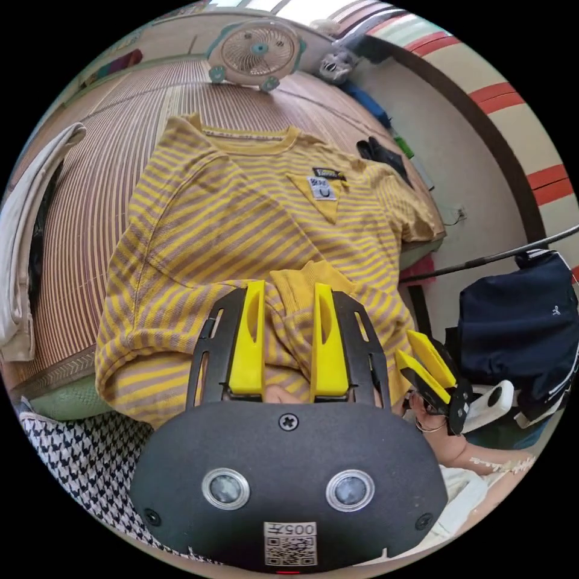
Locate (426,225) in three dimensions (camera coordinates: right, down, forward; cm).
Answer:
(57.3, -28.2, 56.1)

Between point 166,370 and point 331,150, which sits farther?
point 331,150

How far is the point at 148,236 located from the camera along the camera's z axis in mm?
174

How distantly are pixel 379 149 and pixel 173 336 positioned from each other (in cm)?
85.9

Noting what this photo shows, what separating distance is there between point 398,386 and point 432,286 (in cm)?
177.0

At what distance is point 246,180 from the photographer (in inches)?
10.96

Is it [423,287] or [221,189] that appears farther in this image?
[423,287]

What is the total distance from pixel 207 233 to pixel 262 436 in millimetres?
256

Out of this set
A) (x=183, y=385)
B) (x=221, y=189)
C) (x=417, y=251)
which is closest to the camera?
(x=183, y=385)

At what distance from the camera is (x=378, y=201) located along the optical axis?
17.63 inches

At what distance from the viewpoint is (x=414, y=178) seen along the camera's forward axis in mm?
831

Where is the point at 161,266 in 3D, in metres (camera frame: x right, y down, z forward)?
(-0.175, -0.033, 0.187)

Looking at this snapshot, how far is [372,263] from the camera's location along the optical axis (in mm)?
373

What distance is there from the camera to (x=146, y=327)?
15.4 centimetres

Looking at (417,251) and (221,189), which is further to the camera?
(417,251)

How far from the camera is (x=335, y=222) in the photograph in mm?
370

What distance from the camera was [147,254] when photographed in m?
0.175

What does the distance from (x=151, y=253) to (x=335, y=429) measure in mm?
262

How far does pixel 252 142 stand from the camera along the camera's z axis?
1.020 feet

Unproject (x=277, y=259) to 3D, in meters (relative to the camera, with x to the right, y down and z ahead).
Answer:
(-0.026, -0.053, 0.279)

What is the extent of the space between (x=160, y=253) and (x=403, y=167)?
3.334ft

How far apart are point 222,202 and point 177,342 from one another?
0.727ft

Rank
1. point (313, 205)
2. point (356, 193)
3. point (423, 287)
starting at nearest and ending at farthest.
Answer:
1. point (313, 205)
2. point (356, 193)
3. point (423, 287)
